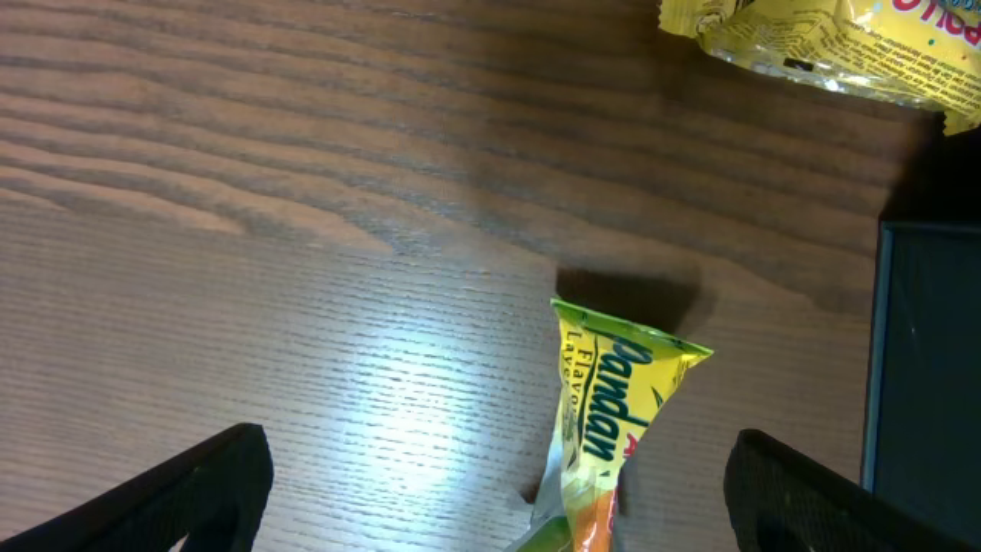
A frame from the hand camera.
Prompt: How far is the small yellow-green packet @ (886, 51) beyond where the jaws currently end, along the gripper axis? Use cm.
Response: 9.4 centimeters

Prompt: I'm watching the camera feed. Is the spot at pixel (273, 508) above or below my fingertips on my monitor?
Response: below

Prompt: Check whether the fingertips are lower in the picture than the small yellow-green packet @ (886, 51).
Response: yes

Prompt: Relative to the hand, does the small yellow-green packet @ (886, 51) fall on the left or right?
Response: right

